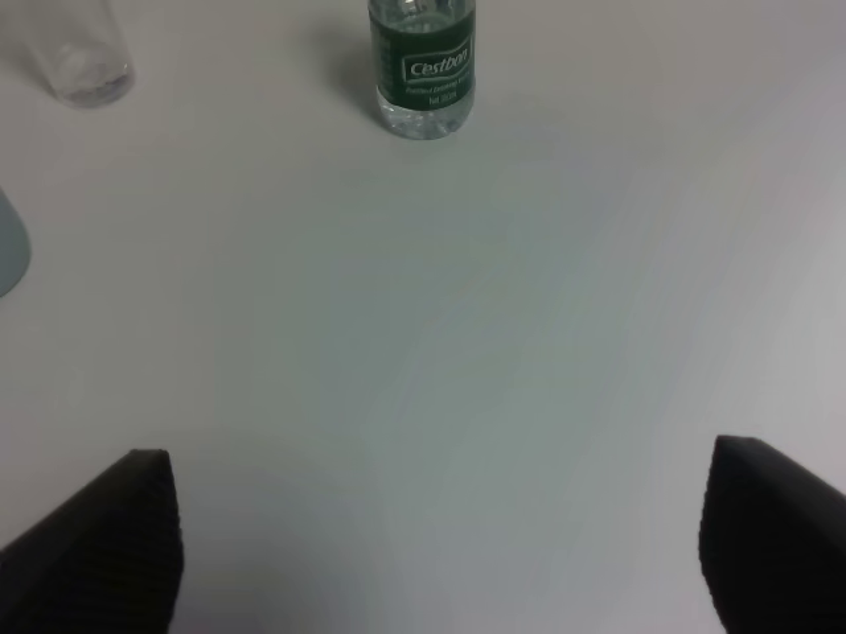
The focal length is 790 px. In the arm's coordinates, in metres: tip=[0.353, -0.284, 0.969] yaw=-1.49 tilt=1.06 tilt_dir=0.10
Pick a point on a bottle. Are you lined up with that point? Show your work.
Bottle: at (423, 69)
Where the gripper would land if it went straight down: below the picture
Gap right in the picture ≈ -0.006 m
Gap up in the picture ≈ 0.337 m
Picture right, in the arm's axes = (cos(yaw), sin(yaw)) = (cos(-1.49), sin(-1.49)) = (0.081, -0.997)
Picture up, in the arm's axes = (-sin(yaw), cos(yaw)) = (0.997, 0.081)
Move = gap right · picture right + gap up · picture up = -0.006 · (0.081, -0.997) + 0.337 · (0.997, 0.081) = (0.336, 0.033) m
Target = tip + move = (0.353, -0.284) + (0.336, 0.033) = (0.689, -0.251) m
Distance to move = √(0.336² + 0.033²) = 0.338 m
Lined up (within 0.02 m)? 0.338 ≥ 0.02, so no
